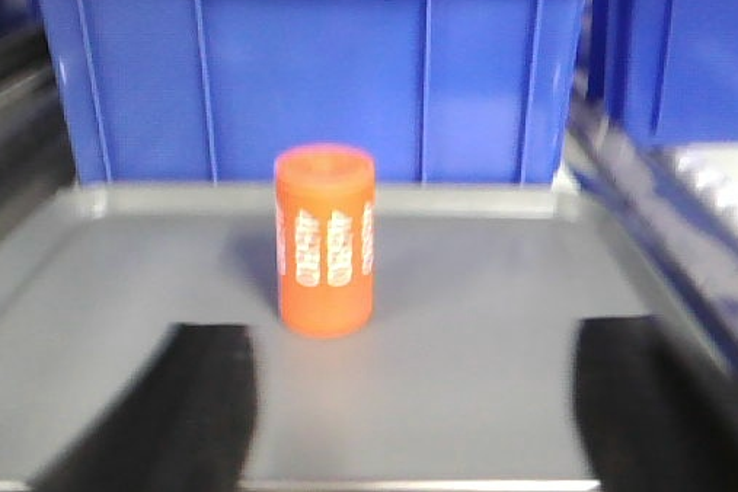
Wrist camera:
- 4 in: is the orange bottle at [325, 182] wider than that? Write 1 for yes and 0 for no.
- 0
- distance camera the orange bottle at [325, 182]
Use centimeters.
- roughly 31.9 cm
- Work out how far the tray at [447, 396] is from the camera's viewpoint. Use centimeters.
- roughly 31.5 cm
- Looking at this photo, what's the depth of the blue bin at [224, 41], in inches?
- roughly 17.7 in
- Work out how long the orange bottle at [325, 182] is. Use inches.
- roughly 3.7 in
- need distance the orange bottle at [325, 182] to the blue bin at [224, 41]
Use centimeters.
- roughly 17.5 cm
